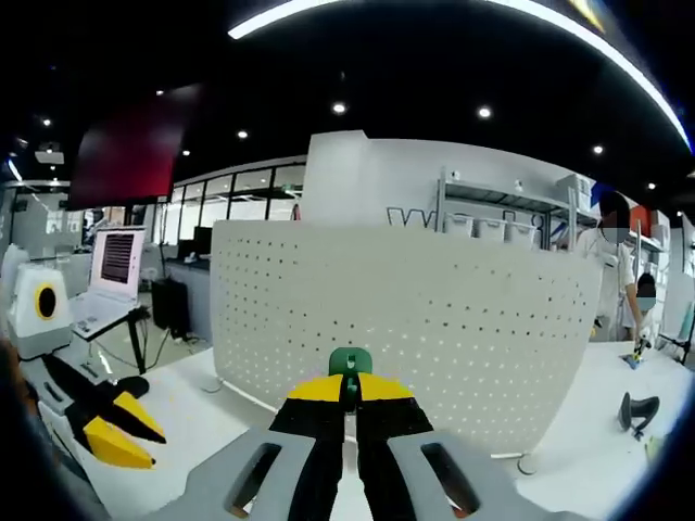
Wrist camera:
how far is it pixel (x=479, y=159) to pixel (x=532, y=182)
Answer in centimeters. roughly 78.3 centimeters
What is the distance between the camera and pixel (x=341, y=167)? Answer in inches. roughly 102.1 inches
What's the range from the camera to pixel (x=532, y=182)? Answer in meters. roughly 2.064 meters
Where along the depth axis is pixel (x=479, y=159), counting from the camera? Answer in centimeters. roughly 226.3 centimeters
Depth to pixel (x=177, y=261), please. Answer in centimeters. roughly 215.6 centimeters
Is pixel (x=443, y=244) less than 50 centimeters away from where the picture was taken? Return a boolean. true
